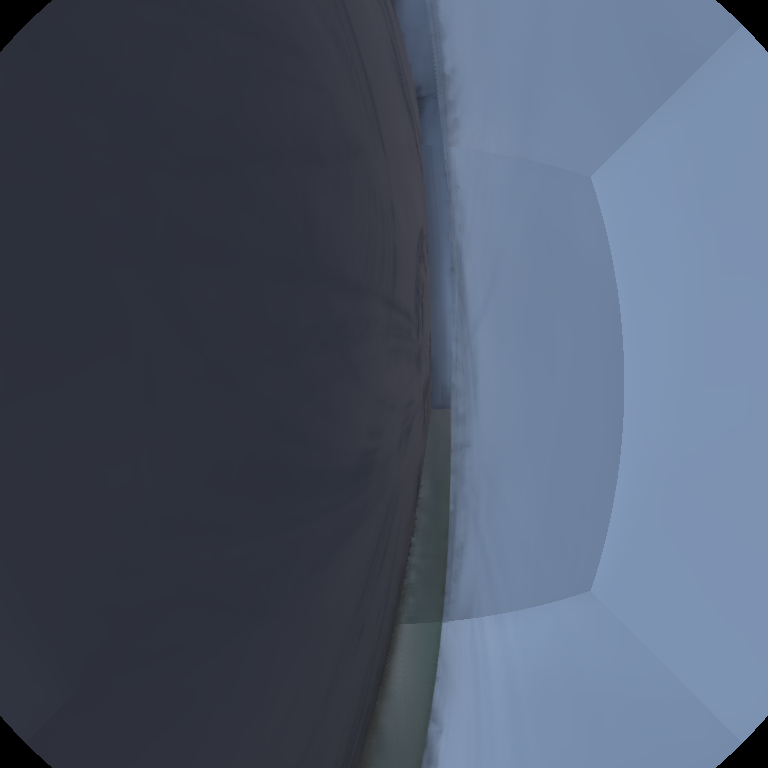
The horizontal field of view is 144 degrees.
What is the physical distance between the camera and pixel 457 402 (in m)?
1.127

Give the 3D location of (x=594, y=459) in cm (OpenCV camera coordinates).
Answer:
(6.2, 2.2, 7.3)

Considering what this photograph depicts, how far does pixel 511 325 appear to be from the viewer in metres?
0.196

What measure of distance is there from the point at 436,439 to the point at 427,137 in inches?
88.25

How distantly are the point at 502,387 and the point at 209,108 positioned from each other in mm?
276

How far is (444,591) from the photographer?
926 millimetres

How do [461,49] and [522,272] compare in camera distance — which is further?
[461,49]

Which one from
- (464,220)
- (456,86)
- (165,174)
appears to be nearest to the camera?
(165,174)

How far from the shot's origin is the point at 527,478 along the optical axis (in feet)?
0.473

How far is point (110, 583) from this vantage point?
0.064 m

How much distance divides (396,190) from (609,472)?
80.8cm

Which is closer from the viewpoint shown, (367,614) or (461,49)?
(461,49)

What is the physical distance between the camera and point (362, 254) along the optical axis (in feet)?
1.320

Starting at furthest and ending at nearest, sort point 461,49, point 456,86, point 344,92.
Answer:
point 456,86 → point 344,92 → point 461,49

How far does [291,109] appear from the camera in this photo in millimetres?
172

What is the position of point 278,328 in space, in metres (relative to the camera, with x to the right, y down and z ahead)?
(-0.074, -0.039, 0.202)

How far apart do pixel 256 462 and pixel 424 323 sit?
148.1 centimetres

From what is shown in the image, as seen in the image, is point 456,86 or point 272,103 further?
point 456,86

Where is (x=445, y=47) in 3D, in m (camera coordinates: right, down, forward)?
(0.135, -0.739, 0.366)

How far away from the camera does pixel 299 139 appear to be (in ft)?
0.641

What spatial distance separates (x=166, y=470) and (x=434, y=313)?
2249 mm

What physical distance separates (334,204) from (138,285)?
0.256 m

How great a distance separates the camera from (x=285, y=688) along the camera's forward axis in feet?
0.537
